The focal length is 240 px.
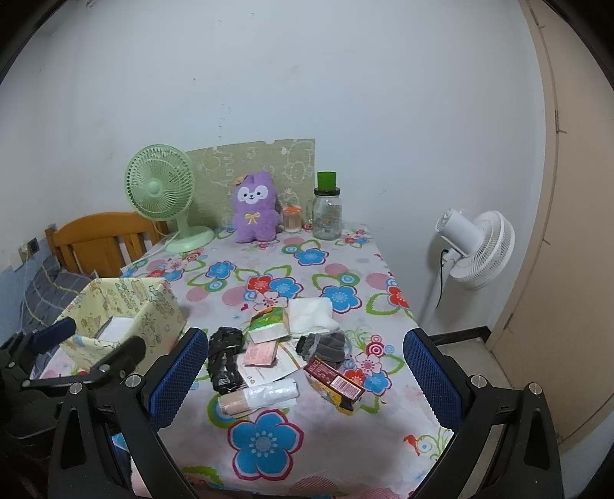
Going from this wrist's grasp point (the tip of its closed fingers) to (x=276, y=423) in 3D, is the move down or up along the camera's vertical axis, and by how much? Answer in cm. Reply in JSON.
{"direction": "down", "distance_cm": 14.9}

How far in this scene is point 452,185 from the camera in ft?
2.322

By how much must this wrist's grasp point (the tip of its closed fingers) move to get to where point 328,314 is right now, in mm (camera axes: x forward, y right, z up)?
(223, 34, -42)

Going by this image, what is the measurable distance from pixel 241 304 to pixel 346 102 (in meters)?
0.642

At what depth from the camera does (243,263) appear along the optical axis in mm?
561

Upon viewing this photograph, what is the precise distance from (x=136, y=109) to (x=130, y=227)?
460mm

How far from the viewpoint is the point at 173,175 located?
0.500 meters

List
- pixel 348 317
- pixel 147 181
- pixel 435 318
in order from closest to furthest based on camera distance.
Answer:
pixel 348 317 → pixel 147 181 → pixel 435 318

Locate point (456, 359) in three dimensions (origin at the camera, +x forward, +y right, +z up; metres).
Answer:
(1.042, 0.844, -0.537)

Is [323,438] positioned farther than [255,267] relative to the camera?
No

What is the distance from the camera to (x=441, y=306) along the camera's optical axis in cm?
100.1

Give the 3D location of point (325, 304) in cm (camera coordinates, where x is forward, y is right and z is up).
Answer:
(37.9, 3.3, -6.6)

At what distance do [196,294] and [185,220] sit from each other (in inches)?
12.55

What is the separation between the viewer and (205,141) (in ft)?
2.121

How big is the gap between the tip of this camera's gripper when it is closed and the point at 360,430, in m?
0.185

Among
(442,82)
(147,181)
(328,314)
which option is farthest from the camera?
(442,82)

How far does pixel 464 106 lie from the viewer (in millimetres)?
557

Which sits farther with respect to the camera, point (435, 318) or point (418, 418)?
point (435, 318)

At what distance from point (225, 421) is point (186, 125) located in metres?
0.808

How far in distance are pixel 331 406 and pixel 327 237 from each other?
0.479 m

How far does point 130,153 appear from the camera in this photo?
63.5cm

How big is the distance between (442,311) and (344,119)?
0.966 metres

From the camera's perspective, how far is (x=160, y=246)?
0.681 metres

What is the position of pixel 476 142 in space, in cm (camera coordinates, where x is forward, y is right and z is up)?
(62.1, 63.6, 44.6)

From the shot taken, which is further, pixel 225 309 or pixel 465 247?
pixel 465 247

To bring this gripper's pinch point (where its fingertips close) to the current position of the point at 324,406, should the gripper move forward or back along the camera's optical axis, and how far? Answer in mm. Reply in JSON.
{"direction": "forward", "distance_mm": 118}

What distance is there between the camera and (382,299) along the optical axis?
424 mm
